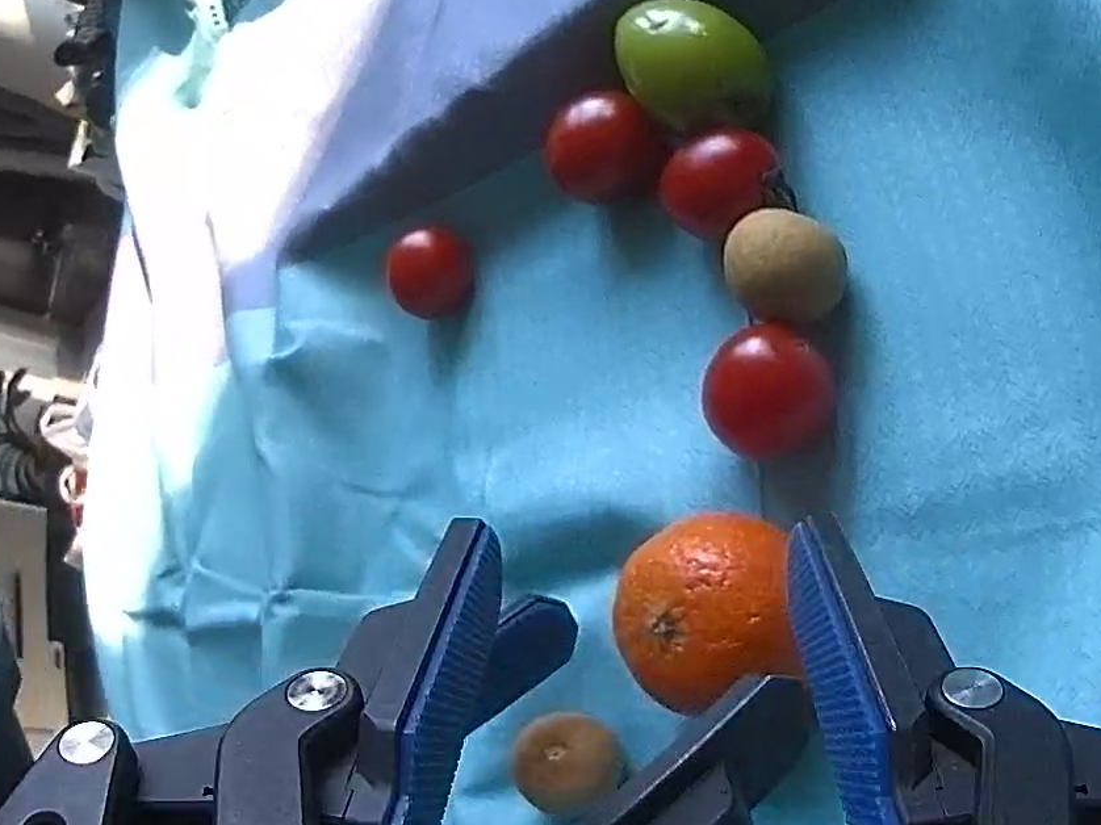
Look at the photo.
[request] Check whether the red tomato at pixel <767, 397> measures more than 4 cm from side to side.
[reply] No
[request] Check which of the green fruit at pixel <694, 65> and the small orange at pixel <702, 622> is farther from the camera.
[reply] green fruit
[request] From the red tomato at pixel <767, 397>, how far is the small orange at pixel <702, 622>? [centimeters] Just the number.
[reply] 4.7
